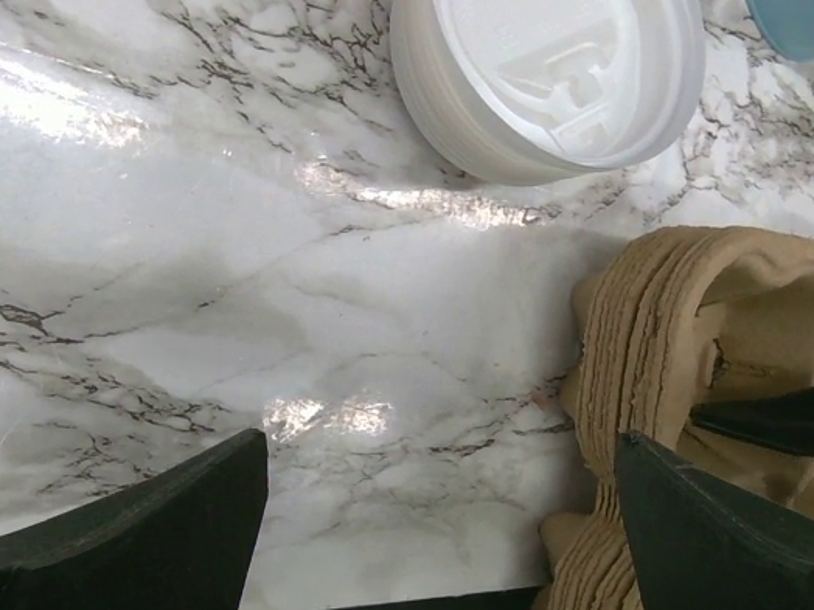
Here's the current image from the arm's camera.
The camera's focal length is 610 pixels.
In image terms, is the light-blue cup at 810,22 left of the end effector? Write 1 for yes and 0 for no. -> 0
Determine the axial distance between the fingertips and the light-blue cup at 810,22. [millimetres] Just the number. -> 217
